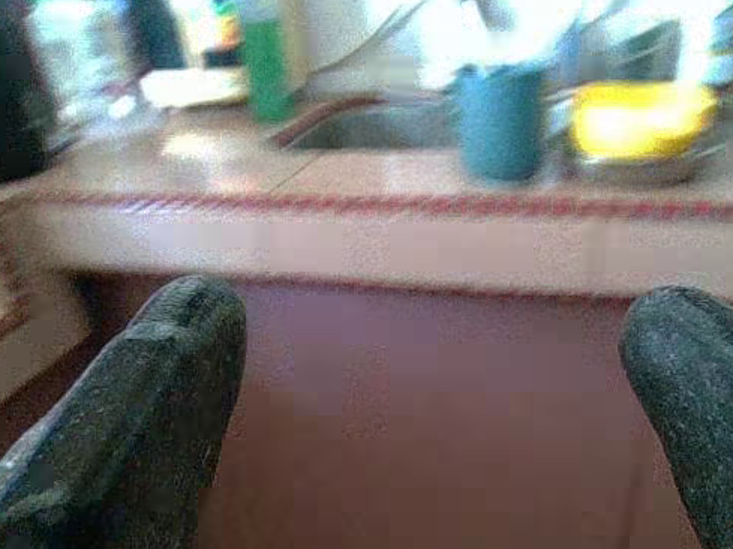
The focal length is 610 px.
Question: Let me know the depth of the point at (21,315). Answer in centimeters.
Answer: ~61 cm

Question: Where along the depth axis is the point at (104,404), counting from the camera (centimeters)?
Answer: ~7 cm

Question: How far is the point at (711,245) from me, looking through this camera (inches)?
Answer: ~17 in

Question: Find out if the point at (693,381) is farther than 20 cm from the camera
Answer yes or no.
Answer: no

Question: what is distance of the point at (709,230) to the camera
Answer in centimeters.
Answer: ~42 cm

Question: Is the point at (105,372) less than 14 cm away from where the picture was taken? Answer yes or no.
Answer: yes

